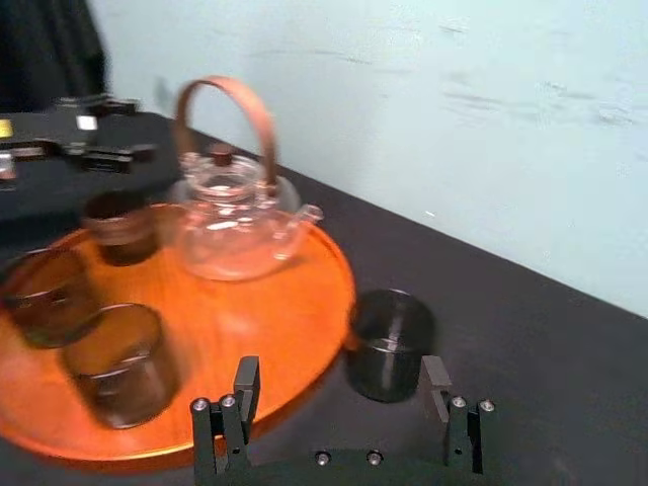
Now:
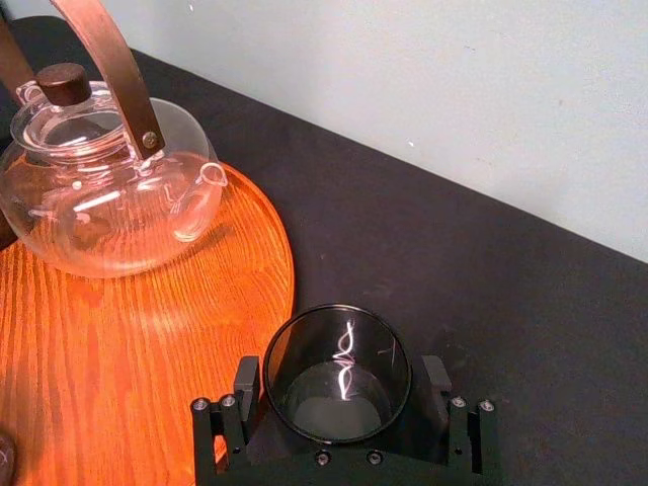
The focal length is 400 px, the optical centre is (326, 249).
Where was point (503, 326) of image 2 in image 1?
[498, 330]
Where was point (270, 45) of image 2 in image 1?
[331, 141]
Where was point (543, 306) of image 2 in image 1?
[526, 320]
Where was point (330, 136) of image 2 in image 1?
[370, 206]
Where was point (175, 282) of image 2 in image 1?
[267, 288]
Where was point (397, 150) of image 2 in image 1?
[420, 217]
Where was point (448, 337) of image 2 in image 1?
[458, 334]
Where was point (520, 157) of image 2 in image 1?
[509, 222]
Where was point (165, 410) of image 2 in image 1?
[266, 362]
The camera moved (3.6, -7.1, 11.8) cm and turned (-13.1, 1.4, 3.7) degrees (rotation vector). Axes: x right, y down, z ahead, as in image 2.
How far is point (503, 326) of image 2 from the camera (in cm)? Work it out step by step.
In image 1: (498, 330)
Lens distortion: small
With the camera's turn undone = (498, 330) rotated by (13.1, -1.4, -3.7) degrees = (486, 227)
Shift in y = 227 - 326 = -99 px
Pixels from centre = 227 - 249 = -22 px
Depth = (focal length * move down - pixels from centre * move ahead) / shift = (400 * (-7.1) - (-22) * 11.8) / (-99) = (-2840 - (-259.6)) / (-99) = -2580.4 / (-99) = 26.1 cm
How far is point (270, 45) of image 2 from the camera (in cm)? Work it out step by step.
In image 1: (331, 141)
Lens distortion: small
With the camera's turn undone = (331, 141) rotated by (13.1, -1.4, -3.7) degrees = (310, 35)
Shift in x = 310 - 270 = 40 px
Pixels from centre = 310 - 326 = -16 px
Depth = (focal length * move right - pixels from centre * move ahead) / shift = (400 * 3.6 - (-16) * 11.8) / 40 = (1440 - (-188.8)) / 40 = 1628.8 / 40 = 40.7 cm
